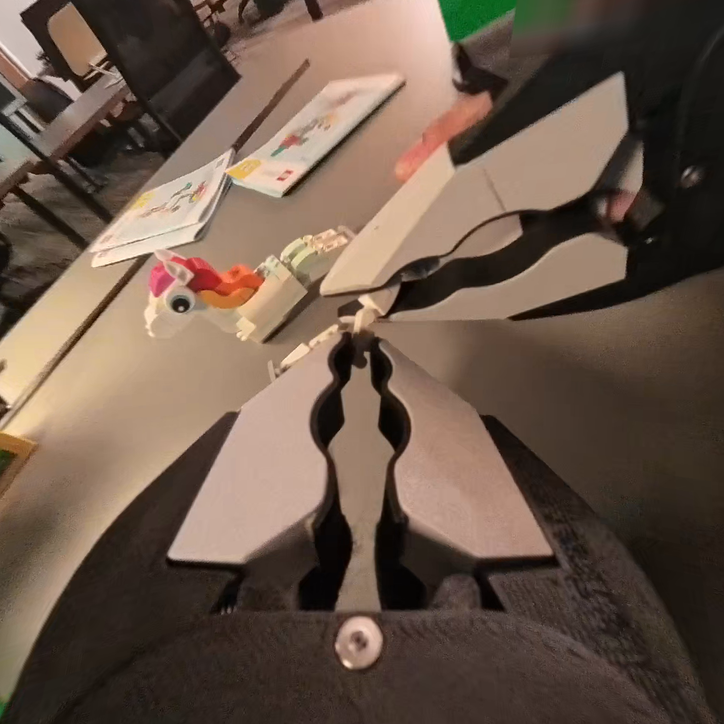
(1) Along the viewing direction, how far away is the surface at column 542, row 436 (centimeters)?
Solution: 16.1
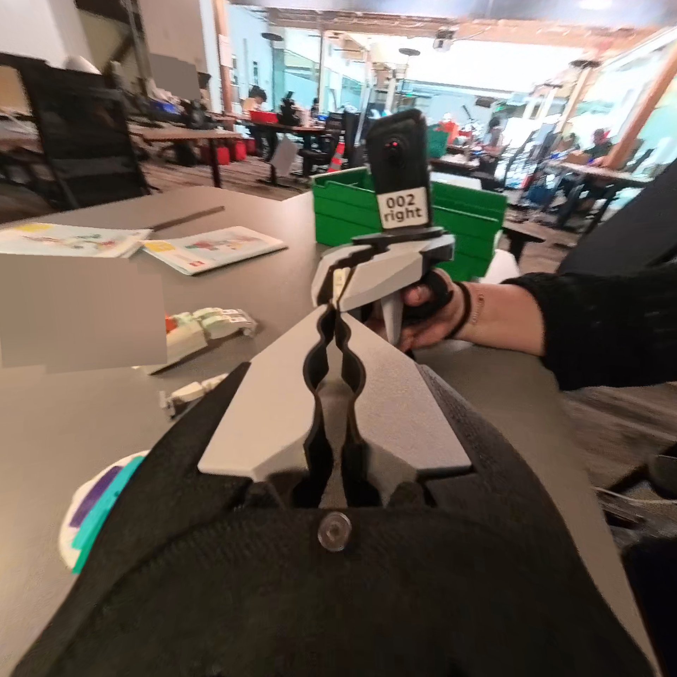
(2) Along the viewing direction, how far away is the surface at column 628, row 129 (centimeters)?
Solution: 380.9
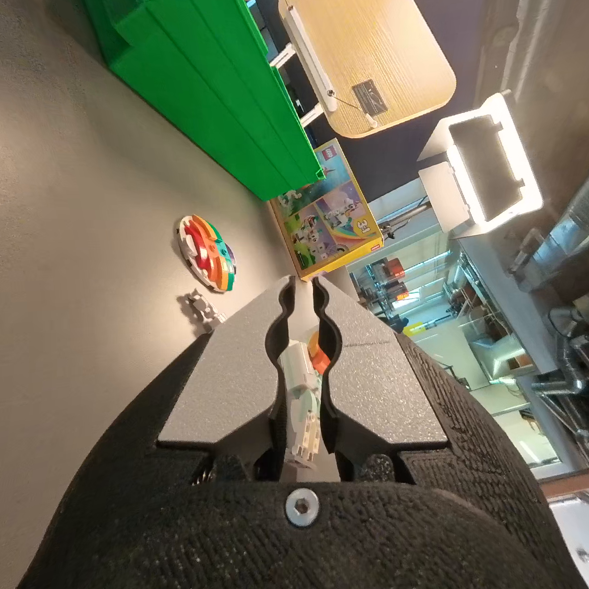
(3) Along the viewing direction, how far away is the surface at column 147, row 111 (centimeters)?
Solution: 24.9
